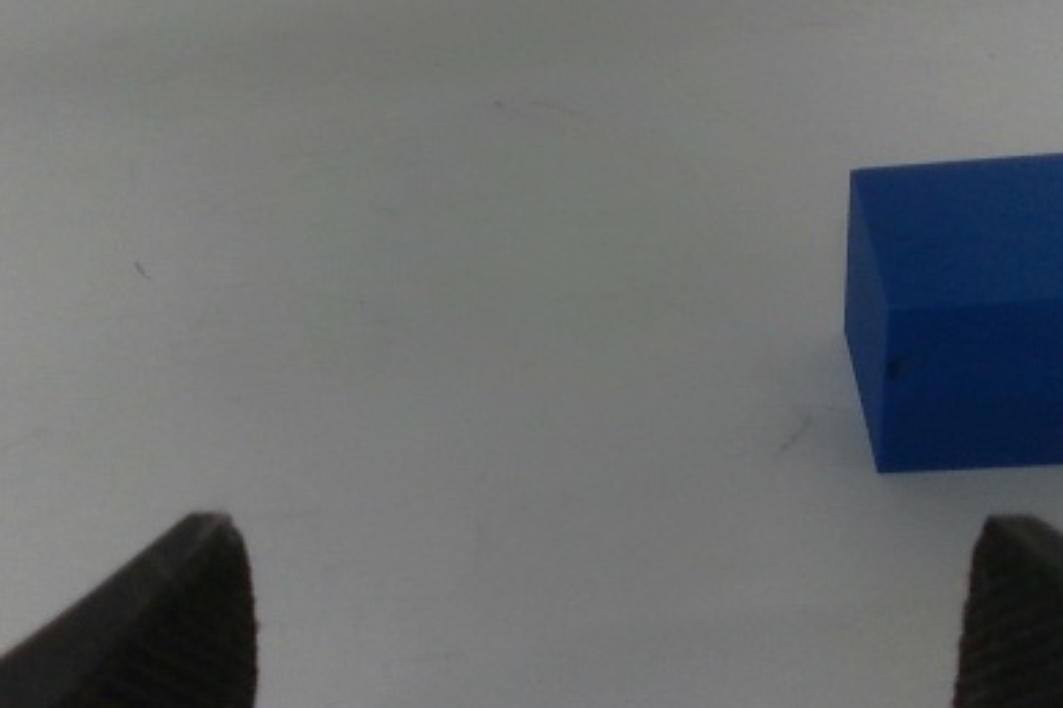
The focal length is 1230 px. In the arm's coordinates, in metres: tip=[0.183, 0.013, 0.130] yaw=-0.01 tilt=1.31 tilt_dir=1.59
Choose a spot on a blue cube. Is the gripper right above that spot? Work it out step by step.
Blue cube: at (990, 310)
Where the gripper would land: below the image
Offset right in the image ~ 0.078 m
Offset up in the image ~ 0.125 m
Image right, in the arm's axes = (cos(yaw), sin(yaw)) = (cos(-0.01), sin(-0.01)) = (1.000, -0.010)
Image up, in the arm's axes = (-sin(yaw), cos(yaw)) = (0.010, 1.000)
Move = offset right * image right + offset up * image up = 0.078 * (1.000, -0.010) + 0.125 * (0.010, 1.000) = (0.079, 0.124) m
Target = tip + move = (0.183, 0.013) + (0.079, 0.124) = (0.262, 0.137) m
Length of the move = sqrt(0.079**2 + 0.124**2) = 0.147 m
Lined up (within 0.02 m)? 0.147 >= 0.02, so no
